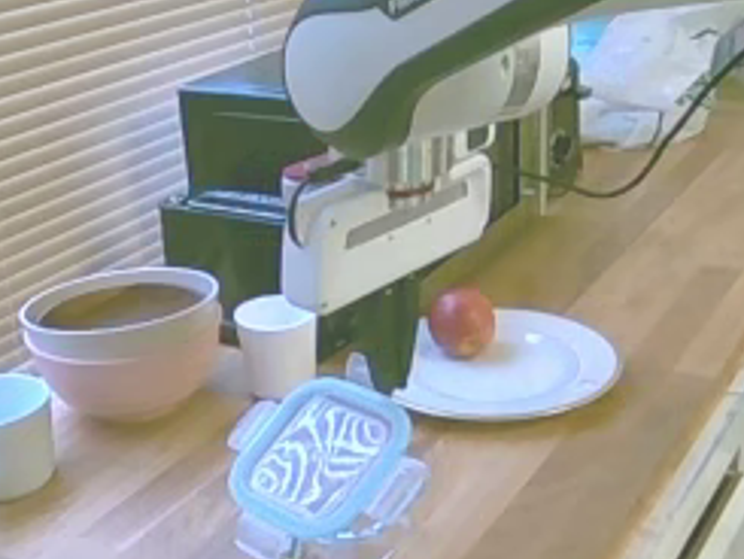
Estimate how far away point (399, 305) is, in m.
0.88
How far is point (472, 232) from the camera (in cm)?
90.7
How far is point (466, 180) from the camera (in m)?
0.89
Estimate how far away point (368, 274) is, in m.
0.83
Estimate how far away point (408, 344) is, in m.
0.90
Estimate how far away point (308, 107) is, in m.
0.67
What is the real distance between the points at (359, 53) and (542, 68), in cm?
12.7
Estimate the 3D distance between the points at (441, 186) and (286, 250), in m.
0.14
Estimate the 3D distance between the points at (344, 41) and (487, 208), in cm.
29.6
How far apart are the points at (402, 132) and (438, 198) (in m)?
0.21
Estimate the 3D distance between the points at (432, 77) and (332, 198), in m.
0.19
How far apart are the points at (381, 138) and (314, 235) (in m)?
0.13
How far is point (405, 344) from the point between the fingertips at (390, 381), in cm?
3.6
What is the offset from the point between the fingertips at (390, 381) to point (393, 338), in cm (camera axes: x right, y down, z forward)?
0.1, -3.1, -3.5
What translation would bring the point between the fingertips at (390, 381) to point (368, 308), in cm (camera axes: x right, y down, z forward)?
-1.8, -5.3, -4.2
